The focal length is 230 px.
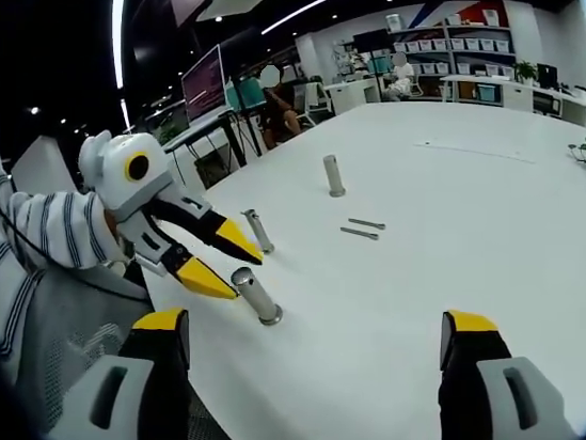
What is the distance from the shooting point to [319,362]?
15.7 centimetres

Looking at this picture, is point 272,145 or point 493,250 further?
point 272,145

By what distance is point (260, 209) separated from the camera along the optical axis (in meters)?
0.402

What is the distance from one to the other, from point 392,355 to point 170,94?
233.96 inches

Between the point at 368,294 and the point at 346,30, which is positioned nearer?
the point at 368,294

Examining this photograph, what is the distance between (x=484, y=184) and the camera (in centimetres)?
25.3

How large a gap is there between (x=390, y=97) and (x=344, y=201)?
3.878 meters

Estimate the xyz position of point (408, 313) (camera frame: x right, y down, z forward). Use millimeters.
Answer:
(98, 81, 164)

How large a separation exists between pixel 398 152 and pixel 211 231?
0.411m

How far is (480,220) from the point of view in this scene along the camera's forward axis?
0.679 ft

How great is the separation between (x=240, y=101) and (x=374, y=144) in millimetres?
1579

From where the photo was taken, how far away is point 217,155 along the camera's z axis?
7.078 feet

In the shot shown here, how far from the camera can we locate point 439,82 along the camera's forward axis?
3.405m

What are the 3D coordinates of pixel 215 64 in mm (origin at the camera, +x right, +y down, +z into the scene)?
(-266, -510, 588)

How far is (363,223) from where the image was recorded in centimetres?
28.0

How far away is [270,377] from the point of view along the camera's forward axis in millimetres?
156

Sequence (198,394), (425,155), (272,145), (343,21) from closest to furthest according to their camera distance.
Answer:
(198,394) < (425,155) < (272,145) < (343,21)

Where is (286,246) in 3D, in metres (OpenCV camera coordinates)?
(-0.008, 0.034, 0.297)

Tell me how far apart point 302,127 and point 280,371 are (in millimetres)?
2434

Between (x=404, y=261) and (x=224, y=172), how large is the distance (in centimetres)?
235.3

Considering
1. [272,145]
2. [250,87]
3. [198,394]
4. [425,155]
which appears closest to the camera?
[198,394]

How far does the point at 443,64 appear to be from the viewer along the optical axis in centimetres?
308.0

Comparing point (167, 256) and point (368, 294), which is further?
point (368, 294)
